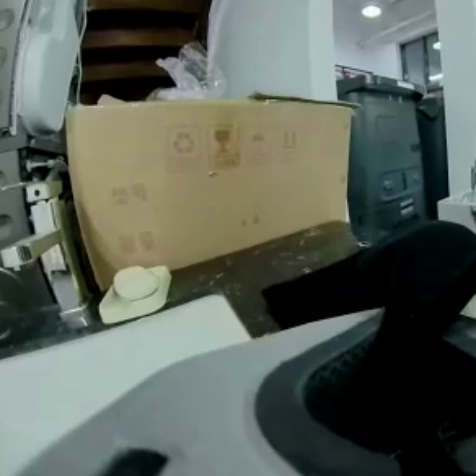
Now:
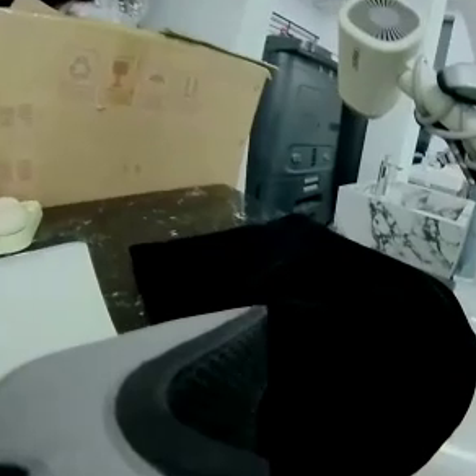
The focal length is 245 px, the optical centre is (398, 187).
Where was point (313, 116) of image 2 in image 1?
[395, 143]
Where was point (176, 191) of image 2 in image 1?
[295, 234]
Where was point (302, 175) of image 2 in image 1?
[397, 199]
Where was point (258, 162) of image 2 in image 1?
[355, 196]
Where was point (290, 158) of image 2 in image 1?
[383, 187]
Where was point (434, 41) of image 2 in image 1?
out of view
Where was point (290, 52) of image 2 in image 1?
[359, 91]
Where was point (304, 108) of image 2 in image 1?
[385, 137]
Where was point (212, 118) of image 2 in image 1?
[314, 162]
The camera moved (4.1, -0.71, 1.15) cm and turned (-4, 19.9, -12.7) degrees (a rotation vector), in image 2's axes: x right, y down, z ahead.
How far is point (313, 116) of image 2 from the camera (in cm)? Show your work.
Match in image 1: (395, 143)
Lens distortion: small
Without the rotation = (395, 143) rotated by (4, -19.9, 12.7) degrees = (319, 112)
Parallax in x = 319 - 313 = 6 px, too small to triangulate
Estimated depth ≈ 108.1 cm
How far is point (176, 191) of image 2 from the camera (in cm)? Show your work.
Match in image 1: (295, 234)
Lens distortion: too large to triangulate
Estimated depth ≈ 36.2 cm
